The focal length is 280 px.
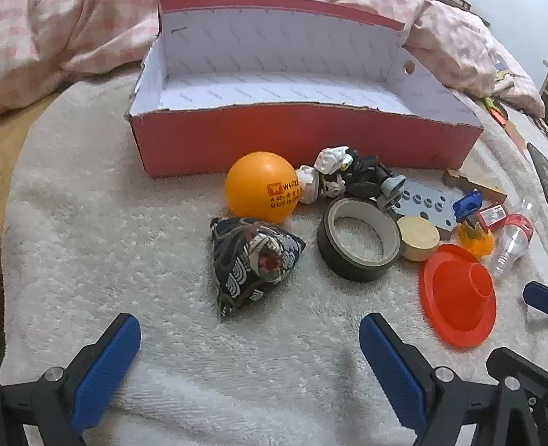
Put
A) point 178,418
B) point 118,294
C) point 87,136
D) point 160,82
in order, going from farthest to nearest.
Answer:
point 160,82, point 87,136, point 118,294, point 178,418

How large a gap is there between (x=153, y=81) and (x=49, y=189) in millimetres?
118

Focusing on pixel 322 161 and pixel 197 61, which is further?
pixel 197 61

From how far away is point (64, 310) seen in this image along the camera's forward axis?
10.9 cm

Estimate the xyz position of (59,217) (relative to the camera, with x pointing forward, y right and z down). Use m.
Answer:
(0.138, -0.136, -0.005)

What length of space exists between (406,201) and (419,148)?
4.9cm

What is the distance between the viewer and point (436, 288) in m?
0.146

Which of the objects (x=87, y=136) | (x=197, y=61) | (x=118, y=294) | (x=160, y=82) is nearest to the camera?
(x=118, y=294)

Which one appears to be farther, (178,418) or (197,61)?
(197,61)

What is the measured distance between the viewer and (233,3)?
0.682 ft

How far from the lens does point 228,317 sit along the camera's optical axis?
0.125 meters

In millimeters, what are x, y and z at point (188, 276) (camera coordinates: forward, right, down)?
(135, -43, 27)

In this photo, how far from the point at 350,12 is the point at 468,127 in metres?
0.173

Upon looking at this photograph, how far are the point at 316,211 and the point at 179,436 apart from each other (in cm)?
14.3

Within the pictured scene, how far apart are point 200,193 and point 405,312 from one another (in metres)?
0.141

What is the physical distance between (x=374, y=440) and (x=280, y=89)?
0.285 metres

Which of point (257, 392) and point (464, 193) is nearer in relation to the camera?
point (257, 392)

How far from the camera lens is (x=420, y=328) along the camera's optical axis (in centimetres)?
13.3

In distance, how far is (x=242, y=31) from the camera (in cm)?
23.7

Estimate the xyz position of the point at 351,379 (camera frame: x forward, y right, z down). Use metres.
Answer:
(0.114, 0.039, 0.074)

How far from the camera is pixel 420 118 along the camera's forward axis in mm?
166

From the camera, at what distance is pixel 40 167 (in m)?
0.152

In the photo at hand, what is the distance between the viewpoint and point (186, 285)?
132 mm
